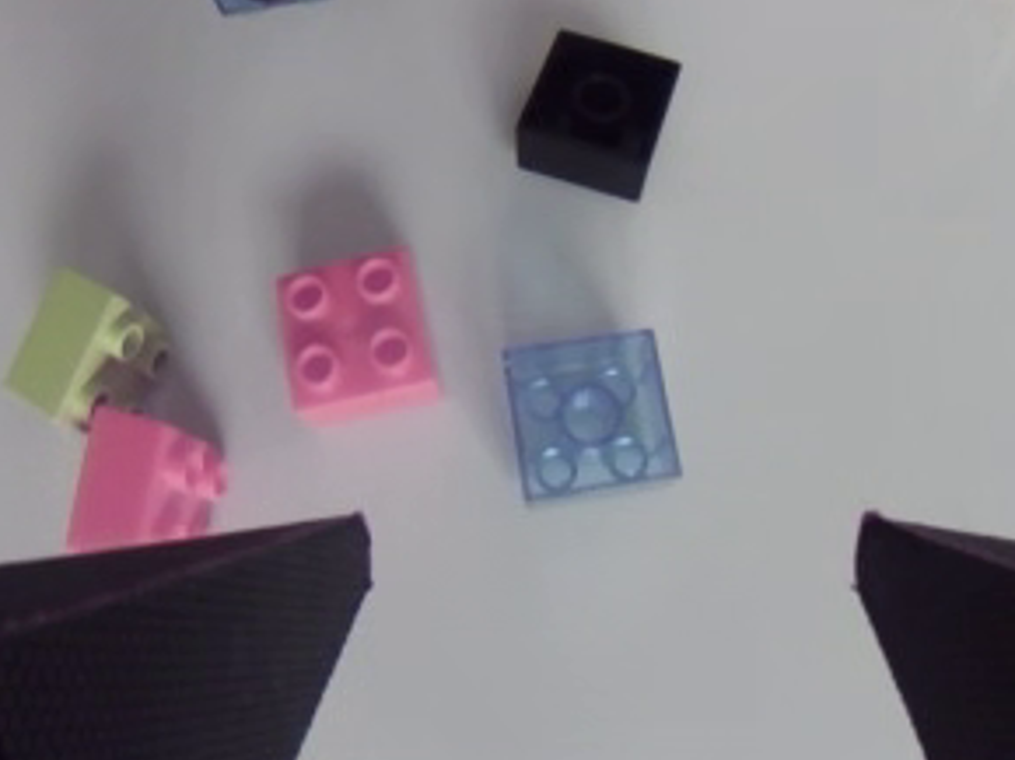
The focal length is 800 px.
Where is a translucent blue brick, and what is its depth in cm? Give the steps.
Pixel: (596, 443)
Edges: (516, 426), (668, 401)
Size in the image = √((668 − 516)² + (426 − 401)²) = 154 px
True size ≈ 3.2 cm
Depth = focal length × true size / size in the image = 800 × 3.2 / 154 = 16.6 cm
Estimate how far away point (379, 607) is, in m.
0.163
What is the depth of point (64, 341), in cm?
14.2
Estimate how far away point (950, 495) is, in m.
0.183
